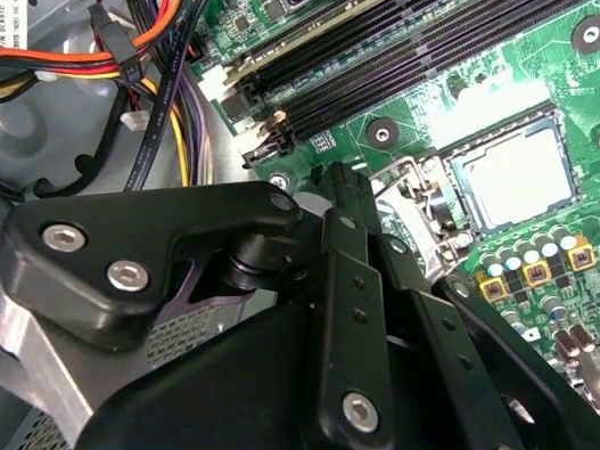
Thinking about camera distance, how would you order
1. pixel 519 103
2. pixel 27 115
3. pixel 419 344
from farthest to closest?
1. pixel 27 115
2. pixel 519 103
3. pixel 419 344

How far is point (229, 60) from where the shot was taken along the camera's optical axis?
0.518 ft

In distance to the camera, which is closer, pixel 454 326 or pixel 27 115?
pixel 454 326

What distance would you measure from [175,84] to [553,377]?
135mm

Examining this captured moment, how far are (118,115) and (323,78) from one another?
82mm

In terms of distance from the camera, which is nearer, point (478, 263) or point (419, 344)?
point (419, 344)

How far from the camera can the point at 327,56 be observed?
0.499 feet

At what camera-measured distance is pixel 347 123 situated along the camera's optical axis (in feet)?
0.55

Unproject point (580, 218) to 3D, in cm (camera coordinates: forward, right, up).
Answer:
(18.1, 11.5, 0.3)

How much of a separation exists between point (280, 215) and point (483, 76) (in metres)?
0.10

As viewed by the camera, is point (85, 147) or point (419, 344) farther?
point (85, 147)

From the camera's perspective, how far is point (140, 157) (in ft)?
0.53

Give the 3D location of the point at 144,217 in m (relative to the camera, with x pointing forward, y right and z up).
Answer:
(0.087, -0.030, 0.002)

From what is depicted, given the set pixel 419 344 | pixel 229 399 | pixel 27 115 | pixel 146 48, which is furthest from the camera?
pixel 27 115

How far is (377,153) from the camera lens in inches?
6.78

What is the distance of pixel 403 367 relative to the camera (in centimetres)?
8.8

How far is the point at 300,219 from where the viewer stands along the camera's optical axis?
0.12 metres

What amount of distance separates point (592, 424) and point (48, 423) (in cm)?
15.4

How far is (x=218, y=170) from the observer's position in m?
0.19

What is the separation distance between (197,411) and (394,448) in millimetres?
31

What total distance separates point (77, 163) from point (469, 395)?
0.18 meters

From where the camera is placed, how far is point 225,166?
187 millimetres

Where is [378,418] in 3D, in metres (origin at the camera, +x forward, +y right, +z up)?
(0.065, 0.011, -0.028)
